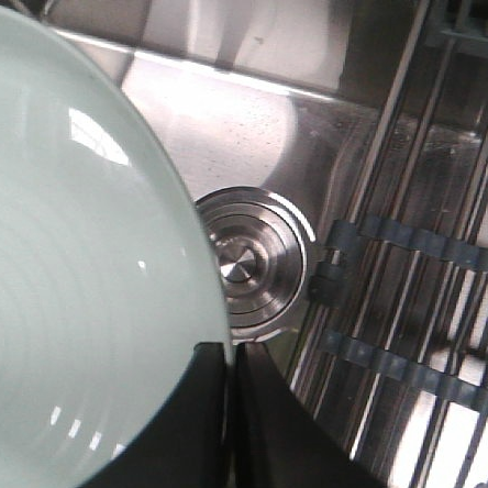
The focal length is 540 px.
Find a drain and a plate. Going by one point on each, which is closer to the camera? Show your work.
Drain: at (254, 265), depth ≈ 47.2 cm
Plate: at (14, 276), depth ≈ 14.6 cm
Comparison: 14.6 < 47.2
Closer: plate
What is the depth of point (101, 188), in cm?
13.8
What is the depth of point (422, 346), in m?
0.349
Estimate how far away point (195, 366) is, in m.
0.101
